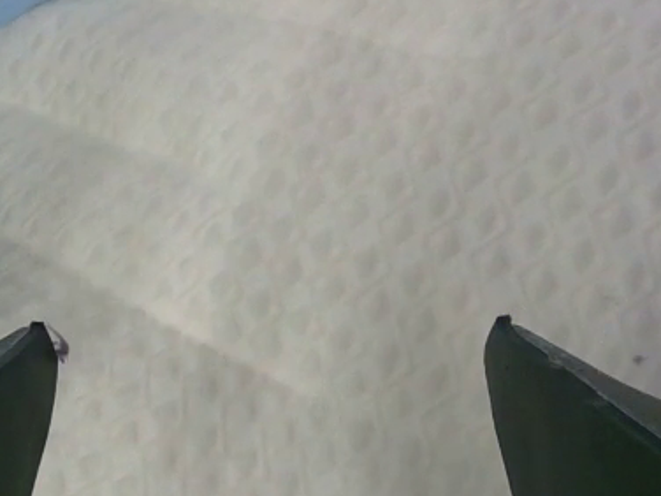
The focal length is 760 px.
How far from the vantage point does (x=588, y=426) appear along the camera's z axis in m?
0.103

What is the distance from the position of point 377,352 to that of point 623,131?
10.7cm

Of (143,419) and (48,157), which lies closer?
(143,419)

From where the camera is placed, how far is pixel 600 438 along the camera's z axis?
9.9 cm

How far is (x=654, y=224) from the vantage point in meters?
0.235

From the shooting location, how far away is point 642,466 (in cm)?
8.8

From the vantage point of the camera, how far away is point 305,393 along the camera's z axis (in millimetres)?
248

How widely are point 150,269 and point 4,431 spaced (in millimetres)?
155

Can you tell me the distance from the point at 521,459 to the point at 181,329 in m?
0.156

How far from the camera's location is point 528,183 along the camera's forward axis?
25.4 cm

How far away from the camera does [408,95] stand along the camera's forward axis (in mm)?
276

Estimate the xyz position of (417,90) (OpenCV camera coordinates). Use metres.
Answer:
(0.031, -0.056, 0.276)

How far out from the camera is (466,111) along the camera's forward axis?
0.270 m

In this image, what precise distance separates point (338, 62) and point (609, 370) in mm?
141

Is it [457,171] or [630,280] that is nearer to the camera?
[630,280]

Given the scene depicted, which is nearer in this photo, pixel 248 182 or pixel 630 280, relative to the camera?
pixel 630 280

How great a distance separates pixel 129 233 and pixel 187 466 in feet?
0.284

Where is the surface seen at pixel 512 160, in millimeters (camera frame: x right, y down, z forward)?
(60, -29, 259)

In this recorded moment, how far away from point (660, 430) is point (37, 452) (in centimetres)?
10.2

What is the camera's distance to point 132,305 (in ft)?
0.878

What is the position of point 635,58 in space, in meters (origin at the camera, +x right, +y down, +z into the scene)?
(0.101, -0.063, 0.261)
